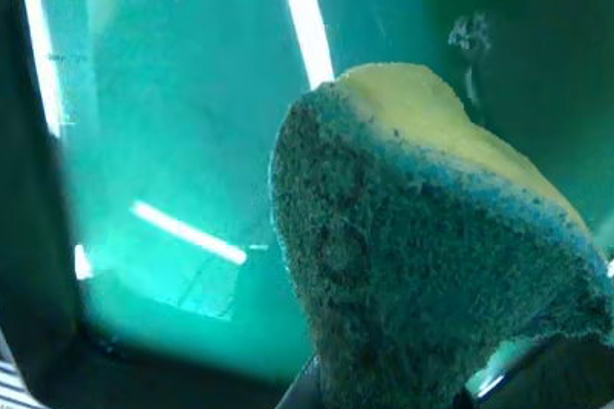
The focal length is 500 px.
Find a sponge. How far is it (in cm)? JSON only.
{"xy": [443, 256], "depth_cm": 6.6}
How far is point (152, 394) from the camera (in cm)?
22.1
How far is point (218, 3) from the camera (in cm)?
11.3
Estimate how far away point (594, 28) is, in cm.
10.8
